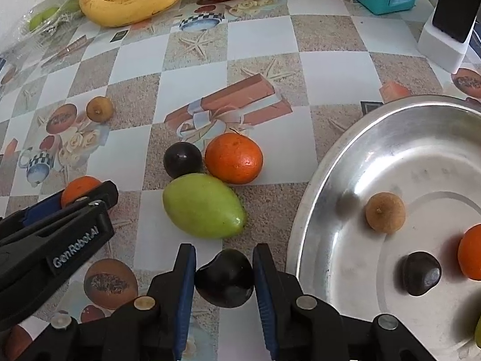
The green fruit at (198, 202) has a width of 3.6 cm.
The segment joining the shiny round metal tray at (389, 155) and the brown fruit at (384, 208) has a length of 4.5 cm.
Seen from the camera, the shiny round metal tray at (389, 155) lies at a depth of 16.1 cm.
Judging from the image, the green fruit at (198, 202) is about 5.2 cm long.
